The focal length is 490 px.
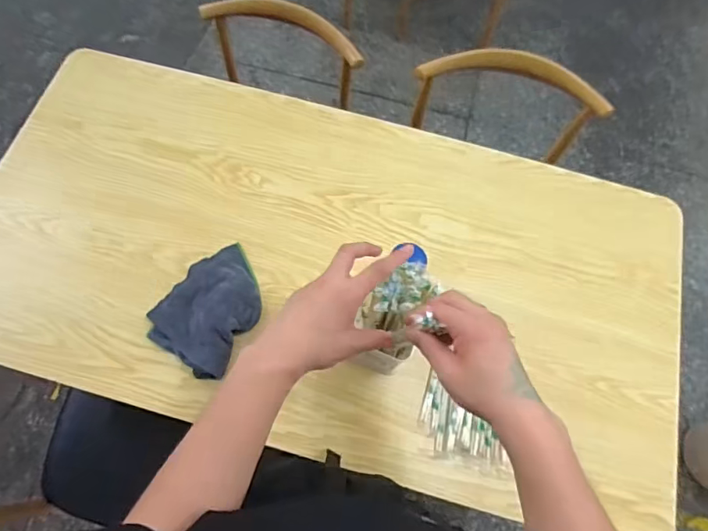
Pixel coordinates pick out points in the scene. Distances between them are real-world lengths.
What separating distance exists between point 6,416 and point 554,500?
147.6 centimetres

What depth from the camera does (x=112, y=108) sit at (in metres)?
0.859

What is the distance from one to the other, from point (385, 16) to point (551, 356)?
1.550 m

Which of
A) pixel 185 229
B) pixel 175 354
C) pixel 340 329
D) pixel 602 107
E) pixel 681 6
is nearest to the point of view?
pixel 340 329

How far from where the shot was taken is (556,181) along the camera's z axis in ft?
2.864

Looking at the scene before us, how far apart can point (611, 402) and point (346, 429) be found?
1.327ft

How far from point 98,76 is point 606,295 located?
0.956m

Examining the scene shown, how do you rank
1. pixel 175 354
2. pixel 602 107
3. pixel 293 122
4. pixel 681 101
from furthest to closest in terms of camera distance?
pixel 681 101
pixel 602 107
pixel 293 122
pixel 175 354

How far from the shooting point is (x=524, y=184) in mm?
860

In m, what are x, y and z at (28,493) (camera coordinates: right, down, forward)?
(-0.853, 0.595, 1.271)

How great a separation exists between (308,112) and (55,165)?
44.7 cm

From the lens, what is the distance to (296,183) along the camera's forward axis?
858mm

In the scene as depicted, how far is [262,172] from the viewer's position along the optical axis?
33.78 inches

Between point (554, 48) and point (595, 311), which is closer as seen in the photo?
point (595, 311)

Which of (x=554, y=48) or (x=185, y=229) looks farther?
(x=554, y=48)

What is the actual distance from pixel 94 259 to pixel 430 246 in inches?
21.46

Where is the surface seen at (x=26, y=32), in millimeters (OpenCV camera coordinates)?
(-1100, -782, 1616)

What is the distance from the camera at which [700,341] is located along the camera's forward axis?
1532mm

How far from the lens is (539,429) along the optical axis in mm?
412

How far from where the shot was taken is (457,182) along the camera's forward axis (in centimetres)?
86.1

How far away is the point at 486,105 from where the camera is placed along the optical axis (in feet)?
5.738

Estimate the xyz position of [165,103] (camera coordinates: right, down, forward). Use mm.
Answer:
(-336, -288, 865)

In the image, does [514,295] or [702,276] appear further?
[702,276]
